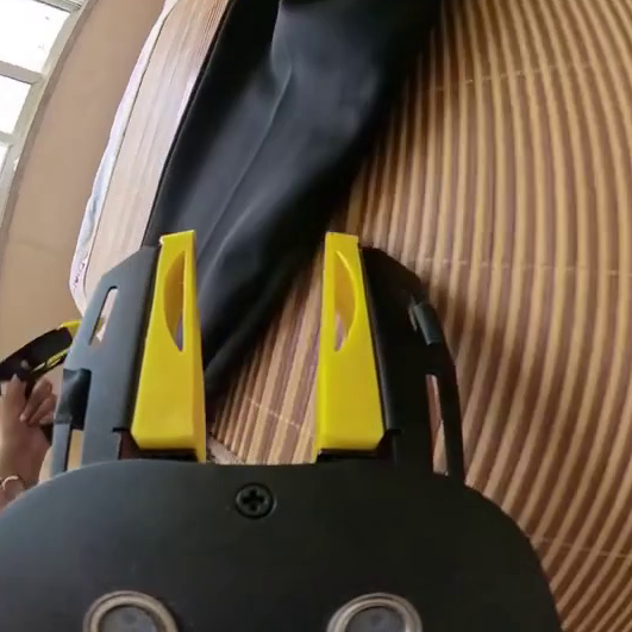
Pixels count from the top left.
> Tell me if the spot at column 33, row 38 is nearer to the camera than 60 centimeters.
no
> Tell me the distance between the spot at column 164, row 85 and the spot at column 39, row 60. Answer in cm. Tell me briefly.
Looks like 119.6 centimeters.
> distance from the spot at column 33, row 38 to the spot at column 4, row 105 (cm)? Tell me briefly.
Roughly 36.8 centimeters in a straight line.
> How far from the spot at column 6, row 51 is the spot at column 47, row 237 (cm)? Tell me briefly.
Around 90.7 centimeters.
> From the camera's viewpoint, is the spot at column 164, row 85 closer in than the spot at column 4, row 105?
yes
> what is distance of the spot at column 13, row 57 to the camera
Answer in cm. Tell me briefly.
It's about 71.1 centimeters away.
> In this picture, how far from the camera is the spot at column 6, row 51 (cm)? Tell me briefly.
Roughly 67.5 centimeters from the viewpoint.
